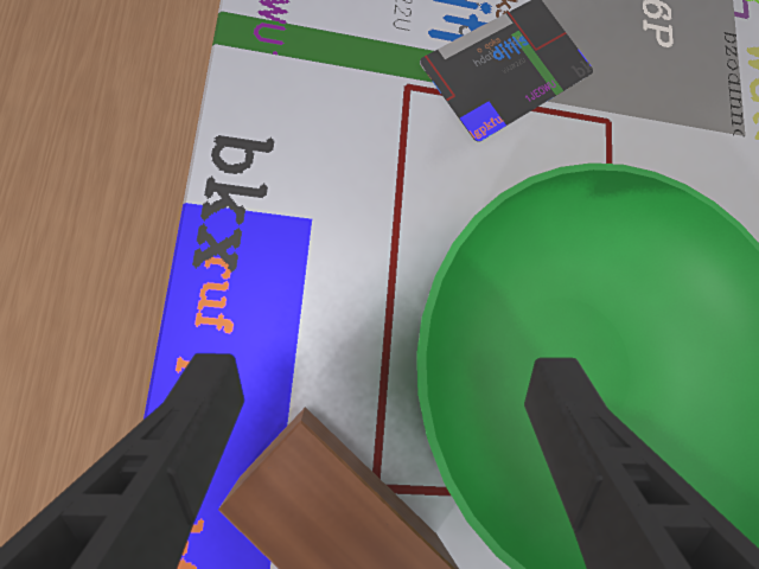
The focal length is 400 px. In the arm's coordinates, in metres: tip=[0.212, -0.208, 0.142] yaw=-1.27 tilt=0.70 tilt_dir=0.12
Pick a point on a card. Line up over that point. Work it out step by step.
Card: pixel (505, 68)
Where the gripper would land, going straight down: (355, 368)
Offset right in the image ≈ 0.078 m
Offset up in the image ≈ 0.159 m
Image right, in the arm's axes = (cos(yaw), sin(yaw)) = (cos(-1.27), sin(-1.27)) = (0.296, -0.955)
Image up, in the arm's axes = (-sin(yaw), cos(yaw)) = (0.955, 0.296)
Move = offset right × image right + offset up × image up = 0.078 × (0.296, -0.955) + 0.159 × (0.955, 0.296) = (0.175, -0.027) m
Goal = tip + move = (0.212, -0.208) + (0.175, -0.027) = (0.387, -0.235) m
Length of the move = √(0.175² + (-0.027)²) = 0.177 m
Already lined up (within 0.02 m)? 0.177 ≥ 0.02, so no
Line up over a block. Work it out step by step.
Block: pixel (326, 507)
Where the gripper would land, going straight down: (355, 368)
Offset right in the image ≈ -0.011 m
Offset up in the image ≈ -0.044 m
Image right, in the arm's axes = (cos(yaw), sin(yaw)) = (cos(-1.27), sin(-1.27)) = (0.296, -0.955)
Image up, in the arm's axes = (-sin(yaw), cos(yaw)) = (0.955, 0.296)
Move = offset right × image right + offset up × image up = -0.011 × (0.296, -0.955) + (-0.044) × (0.955, 0.296) = (-0.045, -0.003) m
Goal = tip + move = (0.212, -0.208) + (-0.045, -0.003) = (0.167, -0.211) m
Length of the move = √((-0.045)² + (-0.003)²) = 0.045 m
Already lined up (within 0.02 m)? 0.045 ≥ 0.02, so no
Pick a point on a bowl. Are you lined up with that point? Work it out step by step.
Bowl: pixel (607, 306)
Where the gripper would land, going straight down: (355, 368)
Offset right in the image ≈ 0.123 m
Offset up in the image ≈ 0.031 m
Image right, in the arm's axes = (cos(yaw), sin(yaw)) = (cos(-1.27), sin(-1.27)) = (0.296, -0.955)
Image up, in the arm's axes = (-sin(yaw), cos(yaw)) = (0.955, 0.296)
Move = offset right × image right + offset up × image up = 0.123 × (0.296, -0.955) + 0.031 × (0.955, 0.296) = (0.066, -0.108) m
Goal = tip + move = (0.212, -0.208) + (0.066, -0.108) = (0.278, -0.316) m
Length of the move = √(0.066² + (-0.108)²) = 0.127 m
Lined up (within 0.02 m)? 0.127 ≥ 0.02, so no
